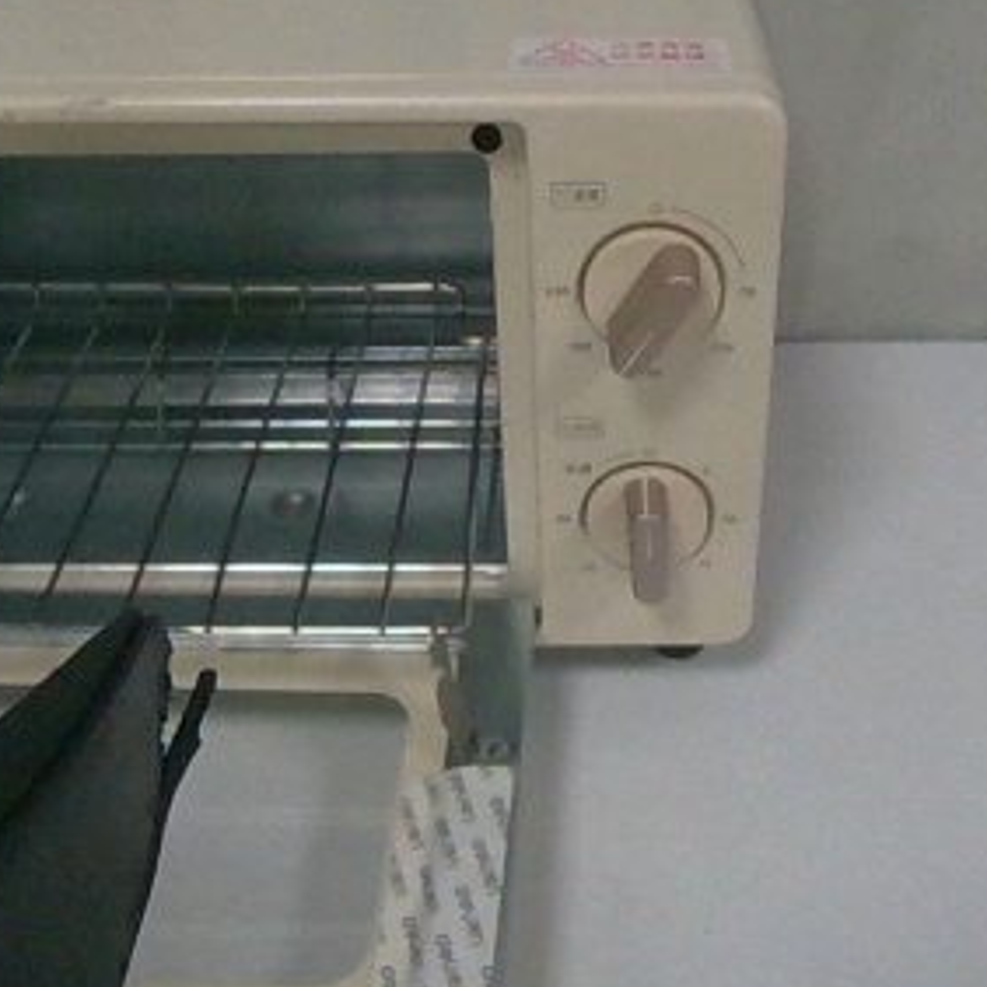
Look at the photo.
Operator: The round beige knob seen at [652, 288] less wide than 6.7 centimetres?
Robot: yep
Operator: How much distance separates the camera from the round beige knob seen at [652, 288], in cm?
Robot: 34.6
